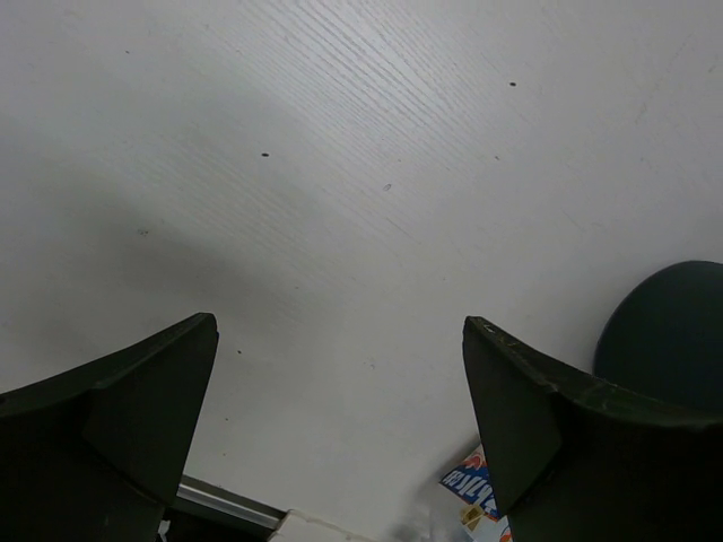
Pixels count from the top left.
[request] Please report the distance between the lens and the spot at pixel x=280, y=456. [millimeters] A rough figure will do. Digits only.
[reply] 316
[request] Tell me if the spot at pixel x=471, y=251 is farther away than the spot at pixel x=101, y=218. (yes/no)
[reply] Yes
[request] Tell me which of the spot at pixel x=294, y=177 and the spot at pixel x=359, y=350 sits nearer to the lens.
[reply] spot at pixel x=294, y=177
